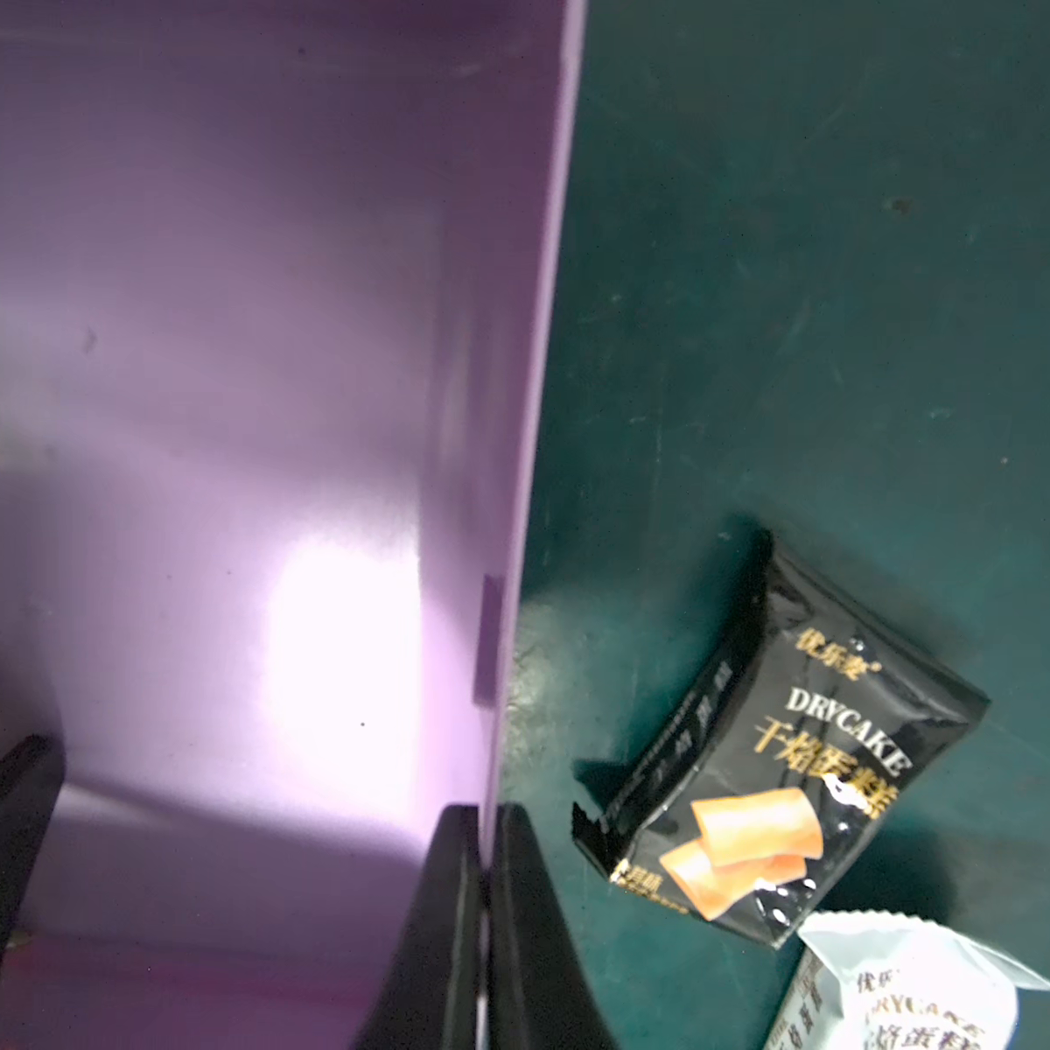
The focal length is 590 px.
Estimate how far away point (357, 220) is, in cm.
10.9
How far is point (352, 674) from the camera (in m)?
0.133
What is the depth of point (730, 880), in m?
0.122
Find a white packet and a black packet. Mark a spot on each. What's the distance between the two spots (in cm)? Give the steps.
White packet: pixel (886, 990), depth ≈ 13.1 cm
Black packet: pixel (784, 755), depth ≈ 11.5 cm
Offset in the image plane ≈ 6.4 cm
Depth offset = 13.1 − 11.5 = 1.6 cm
Straight-line distance = √(offset in the image plane² + depth offset²) = √(6.4² + 1.6²) = 6.6 cm
